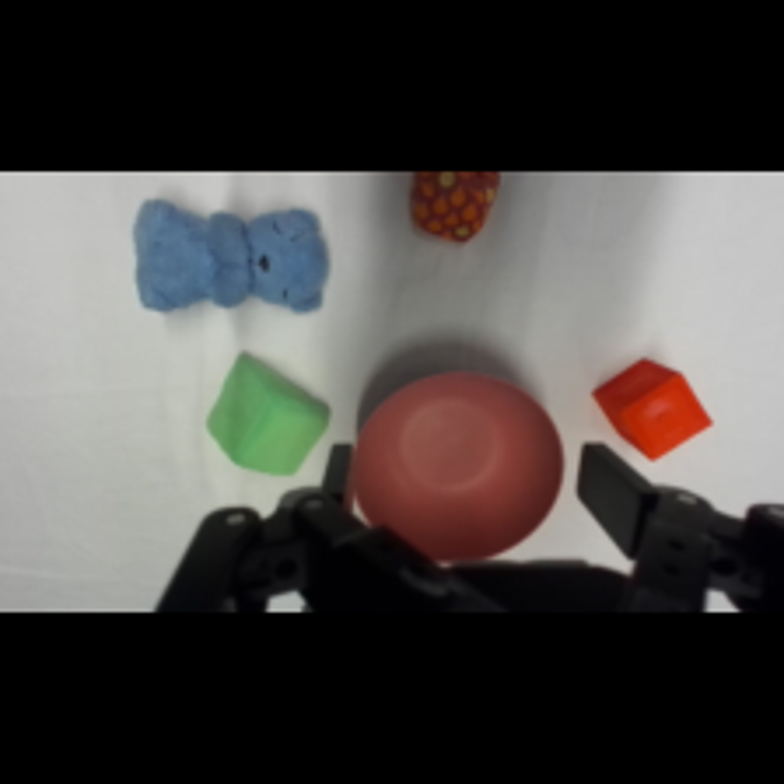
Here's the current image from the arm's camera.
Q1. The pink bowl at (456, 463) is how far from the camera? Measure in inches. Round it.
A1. The range from the camera to the pink bowl at (456, 463) is 16 in.

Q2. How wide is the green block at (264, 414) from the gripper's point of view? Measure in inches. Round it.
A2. The breadth of the green block at (264, 414) is about 4 in.

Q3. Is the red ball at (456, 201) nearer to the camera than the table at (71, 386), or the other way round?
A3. Between the table at (71, 386) and the red ball at (456, 201), the one more in the foreground is the red ball.

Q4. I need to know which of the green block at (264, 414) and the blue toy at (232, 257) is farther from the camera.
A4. Ranking the green block at (264, 414) and the blue toy at (232, 257) by depth, the farther comes out as the green block.

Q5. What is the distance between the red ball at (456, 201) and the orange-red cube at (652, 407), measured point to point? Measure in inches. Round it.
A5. In the real scene, the red ball at (456, 201) and the orange-red cube at (652, 407) are separated by 9 in, point to point.

